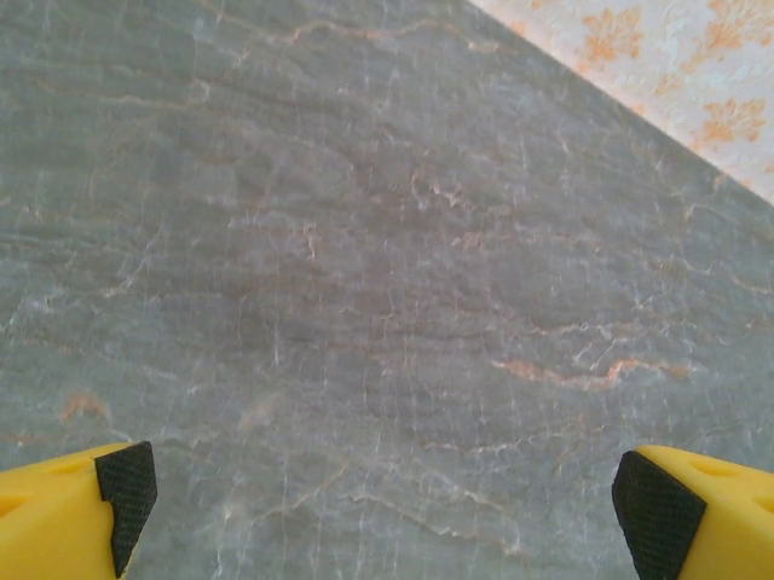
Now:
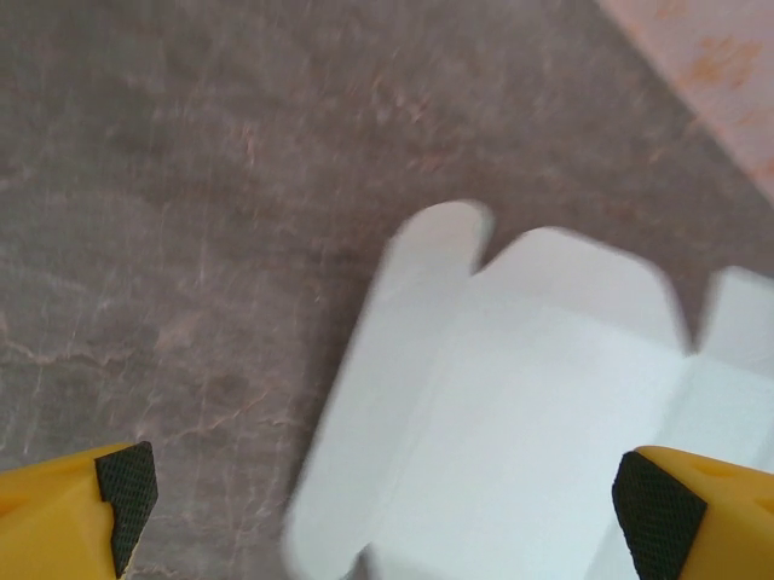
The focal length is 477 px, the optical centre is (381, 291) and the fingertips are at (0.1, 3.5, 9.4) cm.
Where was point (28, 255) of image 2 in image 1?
[129, 350]
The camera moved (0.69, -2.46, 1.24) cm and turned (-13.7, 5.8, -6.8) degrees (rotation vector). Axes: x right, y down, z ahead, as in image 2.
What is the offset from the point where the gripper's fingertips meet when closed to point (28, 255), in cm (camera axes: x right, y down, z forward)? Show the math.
In image 1: (129, 350)
Lens distortion: small
Corrected for the turn = (129, 350) rotated by (13.7, -5.8, 6.8) degrees = (63, 200)
Disparity in y = 200 - 255 = -55 px
Pixels from centre = 200 - 291 = -91 px
Depth = (focal length × move down - pixels from centre × move ahead) / disparity = (477 × (-2.46) - (-91) × 1.24) / (-55) = (-1173.42 - (-112.84)) / (-55) = -1060.58 / (-55) = 19.3 cm
Right of the camera ≈ -14.5 cm
Down from the camera ≈ -1.5 cm
From the fingertips = (right, down, depth) - fingertips = (-14.5, -1.5, 19.3) - (0.1, 3.5, 9.4) = (-14.6, -5.0, 9.9) cm
Would closing now pinch that exact spot? no
